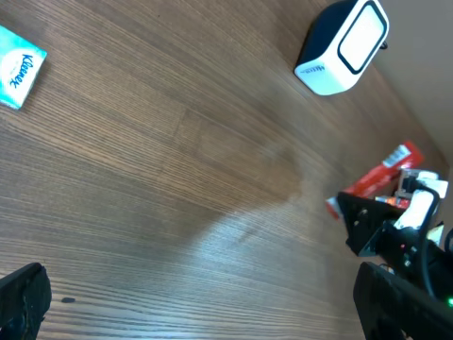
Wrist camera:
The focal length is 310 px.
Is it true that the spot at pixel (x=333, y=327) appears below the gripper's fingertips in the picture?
yes
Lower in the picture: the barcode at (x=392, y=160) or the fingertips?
the fingertips
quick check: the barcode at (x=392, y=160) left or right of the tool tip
right
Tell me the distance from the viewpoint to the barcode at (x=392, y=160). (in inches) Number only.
16.6
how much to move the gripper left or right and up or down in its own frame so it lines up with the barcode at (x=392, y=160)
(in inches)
10.4 to the right / 3.9 down
